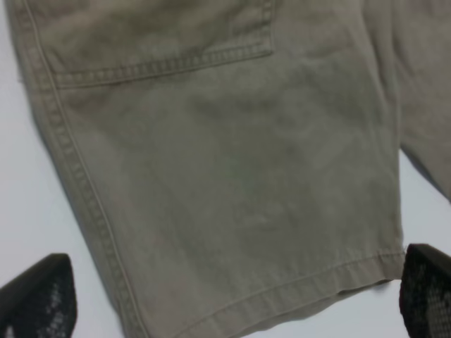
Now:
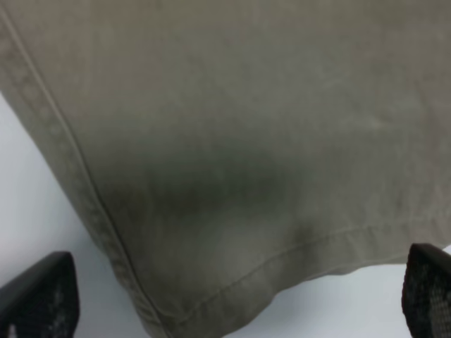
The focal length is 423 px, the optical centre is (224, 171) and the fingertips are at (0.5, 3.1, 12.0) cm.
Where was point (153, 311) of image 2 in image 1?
[144, 330]
